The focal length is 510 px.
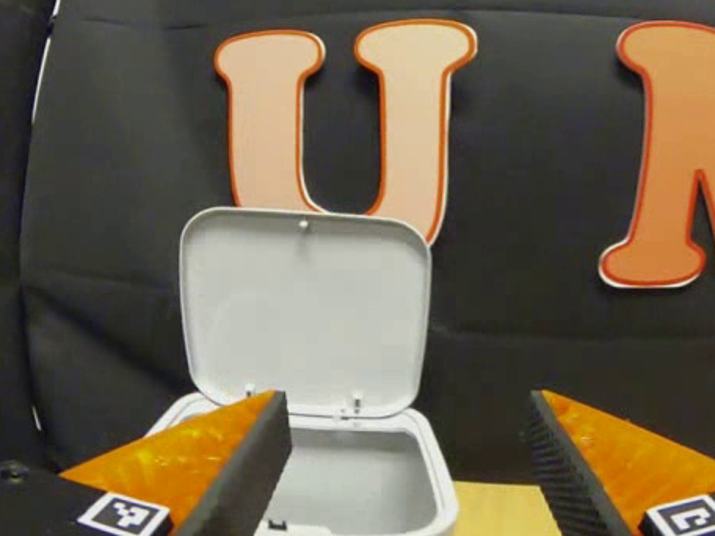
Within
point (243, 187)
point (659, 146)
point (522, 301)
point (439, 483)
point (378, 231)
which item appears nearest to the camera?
point (439, 483)

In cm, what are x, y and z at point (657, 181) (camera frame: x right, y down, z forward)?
(31.9, -9.2, 45.9)

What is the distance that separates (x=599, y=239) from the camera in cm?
50.4

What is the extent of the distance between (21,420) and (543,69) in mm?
948

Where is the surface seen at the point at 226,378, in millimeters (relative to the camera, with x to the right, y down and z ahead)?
(-121, 120, 448)

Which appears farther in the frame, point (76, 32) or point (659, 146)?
point (76, 32)

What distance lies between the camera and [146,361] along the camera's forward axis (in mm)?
723

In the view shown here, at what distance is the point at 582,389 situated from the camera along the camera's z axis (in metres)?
0.571

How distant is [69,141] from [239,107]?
0.276 metres

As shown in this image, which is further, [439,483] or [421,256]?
[421,256]

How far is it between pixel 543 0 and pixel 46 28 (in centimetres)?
73.8

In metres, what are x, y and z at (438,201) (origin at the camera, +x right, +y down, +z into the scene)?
(0.089, -0.082, 0.541)

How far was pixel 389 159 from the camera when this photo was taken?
21.54 inches

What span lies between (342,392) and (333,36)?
455 mm

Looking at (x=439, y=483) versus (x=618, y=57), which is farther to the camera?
(x=618, y=57)

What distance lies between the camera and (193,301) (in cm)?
42.2

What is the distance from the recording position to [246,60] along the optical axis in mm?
591

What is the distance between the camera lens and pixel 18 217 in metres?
0.646

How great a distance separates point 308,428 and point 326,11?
0.536m

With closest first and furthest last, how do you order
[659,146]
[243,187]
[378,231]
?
[378,231] < [659,146] < [243,187]

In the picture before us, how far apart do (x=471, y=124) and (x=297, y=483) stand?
1.577ft

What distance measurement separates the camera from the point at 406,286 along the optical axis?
419 mm

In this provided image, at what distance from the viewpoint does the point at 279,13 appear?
0.565 meters
